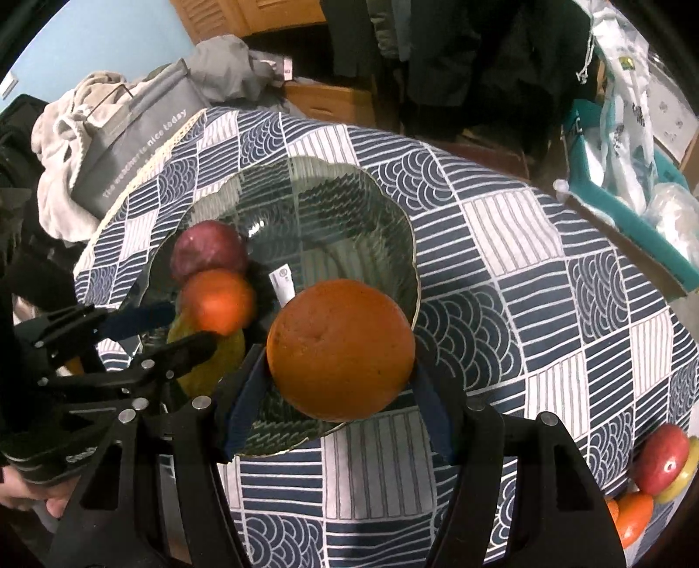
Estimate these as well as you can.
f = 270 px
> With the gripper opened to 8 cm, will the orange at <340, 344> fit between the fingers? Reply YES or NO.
YES.
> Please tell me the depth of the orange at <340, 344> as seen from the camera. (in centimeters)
Roughly 8.9 cm.
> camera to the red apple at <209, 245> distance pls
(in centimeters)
Roughly 19.8 cm.
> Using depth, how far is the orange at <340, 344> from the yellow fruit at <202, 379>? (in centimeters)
Roughly 12.7 cm in a straight line.
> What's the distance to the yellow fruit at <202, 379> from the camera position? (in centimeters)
Roughly 16.1 cm.
